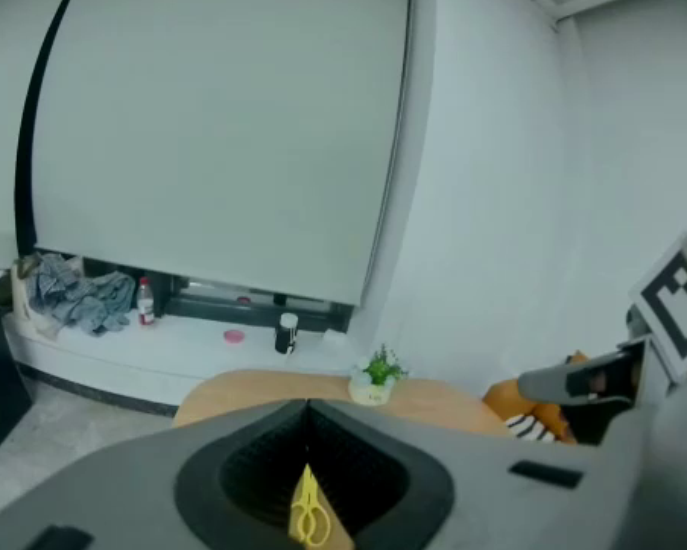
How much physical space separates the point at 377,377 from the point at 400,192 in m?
0.64

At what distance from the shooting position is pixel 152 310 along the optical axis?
28.37 inches

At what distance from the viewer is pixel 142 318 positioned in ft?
2.24

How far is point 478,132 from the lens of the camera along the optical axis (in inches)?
30.18

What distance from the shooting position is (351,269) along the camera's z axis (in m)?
0.91

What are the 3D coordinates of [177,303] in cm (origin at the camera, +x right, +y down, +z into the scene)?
(-78.3, 13.2, 90.4)

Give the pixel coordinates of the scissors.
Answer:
(309, 514)

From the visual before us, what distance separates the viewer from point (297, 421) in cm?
9.0

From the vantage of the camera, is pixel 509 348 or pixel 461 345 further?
pixel 509 348

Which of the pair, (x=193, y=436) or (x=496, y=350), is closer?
(x=193, y=436)

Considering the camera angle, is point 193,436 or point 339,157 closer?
point 193,436

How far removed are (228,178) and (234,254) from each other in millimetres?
285

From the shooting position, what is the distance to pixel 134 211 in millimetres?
660

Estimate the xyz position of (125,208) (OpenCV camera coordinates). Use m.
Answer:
(-0.850, -0.279, 0.647)

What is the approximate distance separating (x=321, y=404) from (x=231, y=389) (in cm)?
57.9

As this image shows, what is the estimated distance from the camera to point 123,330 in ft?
2.14

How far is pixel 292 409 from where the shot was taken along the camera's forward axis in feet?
0.30

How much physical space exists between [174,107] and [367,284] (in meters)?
1.05
